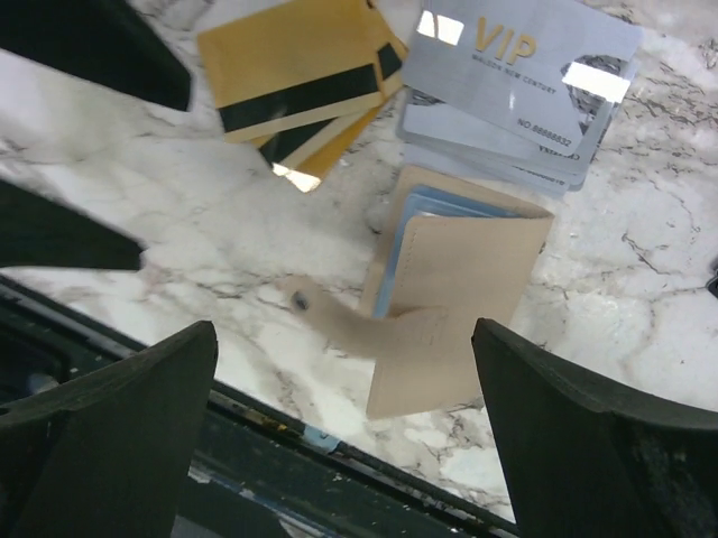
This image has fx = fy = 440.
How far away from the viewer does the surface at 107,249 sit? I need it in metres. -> Roughly 0.100 m.
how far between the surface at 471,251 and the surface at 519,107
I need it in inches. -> It comes to 2.7 in.
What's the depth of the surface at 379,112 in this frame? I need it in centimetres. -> Close to 21.4 cm.
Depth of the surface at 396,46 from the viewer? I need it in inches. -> 7.8 in from the camera.
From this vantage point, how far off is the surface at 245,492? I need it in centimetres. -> Estimated at 34.0 cm.
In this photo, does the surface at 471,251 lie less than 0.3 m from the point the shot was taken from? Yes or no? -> Yes.
